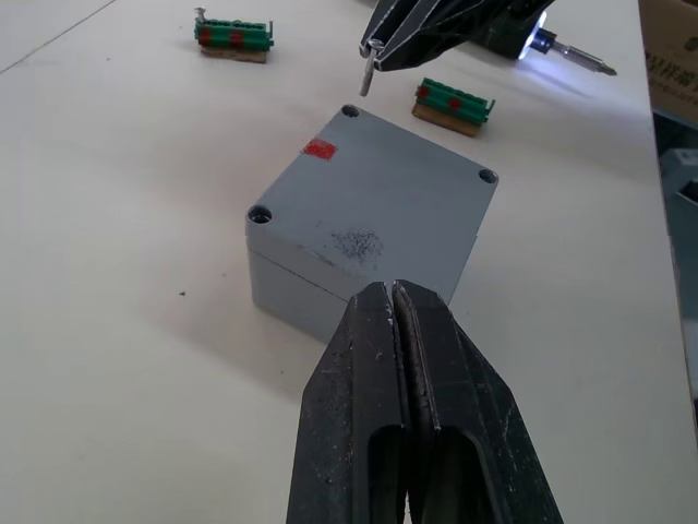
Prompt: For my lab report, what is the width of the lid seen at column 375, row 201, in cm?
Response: 7.2 centimetres

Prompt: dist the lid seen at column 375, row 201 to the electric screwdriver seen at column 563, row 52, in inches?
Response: 10.7 inches

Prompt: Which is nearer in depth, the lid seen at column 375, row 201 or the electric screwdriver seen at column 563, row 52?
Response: the lid

